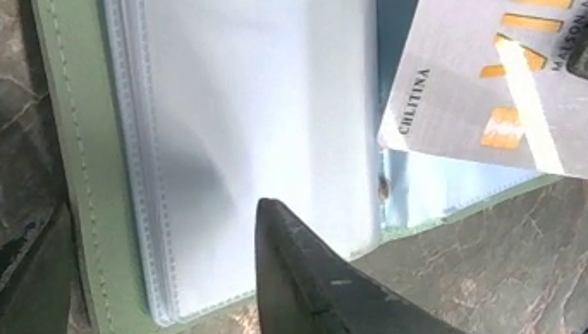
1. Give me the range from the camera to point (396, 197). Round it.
20cm
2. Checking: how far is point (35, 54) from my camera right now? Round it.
13cm
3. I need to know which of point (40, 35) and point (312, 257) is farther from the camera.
point (40, 35)
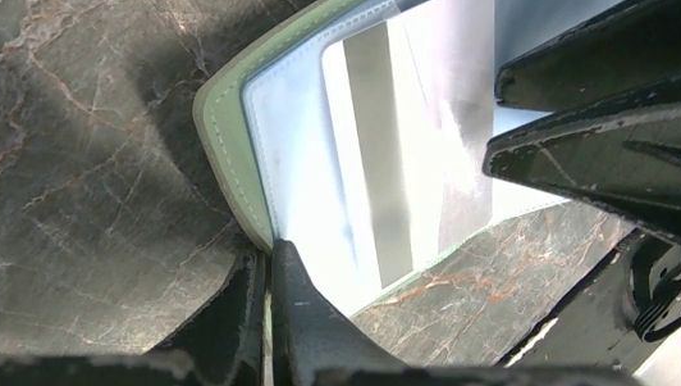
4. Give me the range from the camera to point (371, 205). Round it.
16cm
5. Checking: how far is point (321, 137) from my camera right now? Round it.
14cm
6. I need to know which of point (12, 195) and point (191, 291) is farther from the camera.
point (191, 291)
